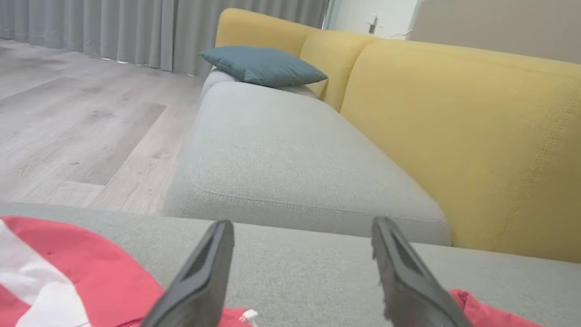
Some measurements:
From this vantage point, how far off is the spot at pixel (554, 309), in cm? 37.9
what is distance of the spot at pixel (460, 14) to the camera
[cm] 145.0
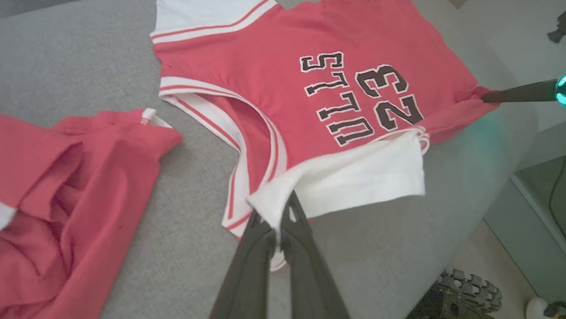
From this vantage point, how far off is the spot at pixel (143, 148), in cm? 16.1
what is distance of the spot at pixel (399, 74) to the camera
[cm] 32.1
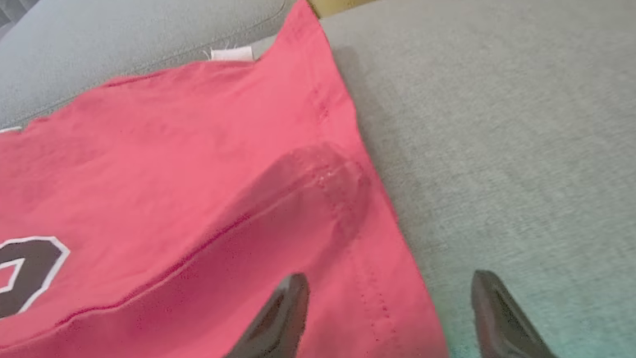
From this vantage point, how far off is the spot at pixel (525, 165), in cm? 15.3
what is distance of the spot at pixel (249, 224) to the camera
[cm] 12.1
